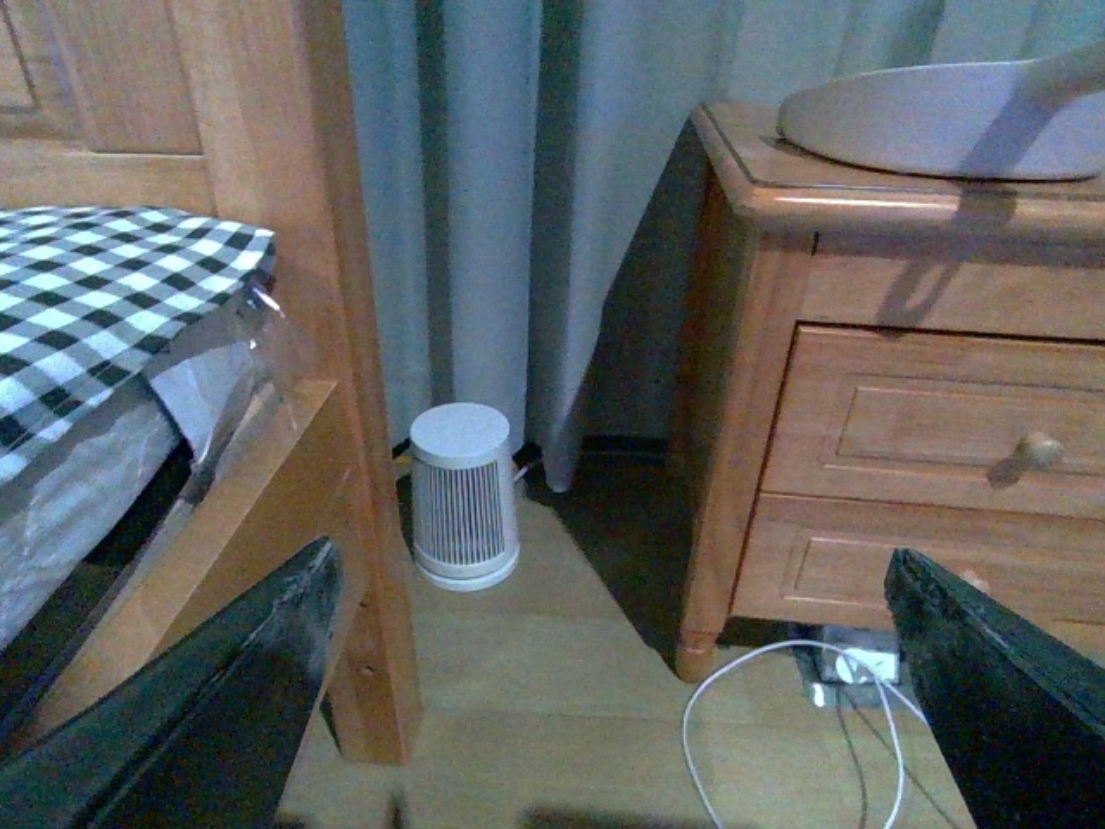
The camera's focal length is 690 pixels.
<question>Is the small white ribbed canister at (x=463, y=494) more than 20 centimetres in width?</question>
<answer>no</answer>
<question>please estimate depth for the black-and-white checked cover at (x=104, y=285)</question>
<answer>Somewhere near 25.9 centimetres.</answer>
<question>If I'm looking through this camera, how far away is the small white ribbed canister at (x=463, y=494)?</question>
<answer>Its depth is about 76.7 centimetres.</answer>
